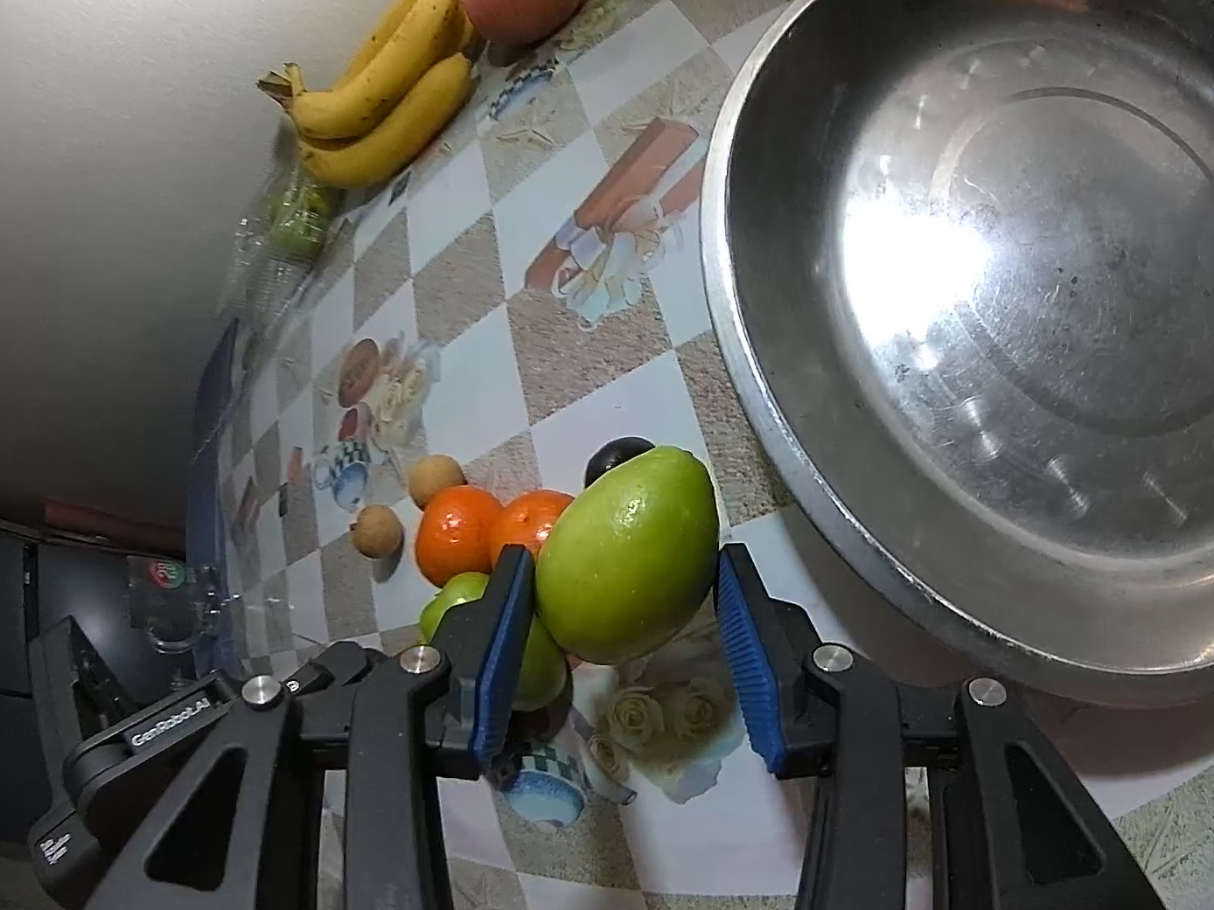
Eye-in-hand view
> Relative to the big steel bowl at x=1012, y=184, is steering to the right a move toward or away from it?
toward
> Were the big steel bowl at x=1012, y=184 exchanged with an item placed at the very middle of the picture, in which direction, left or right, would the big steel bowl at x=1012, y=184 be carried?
left
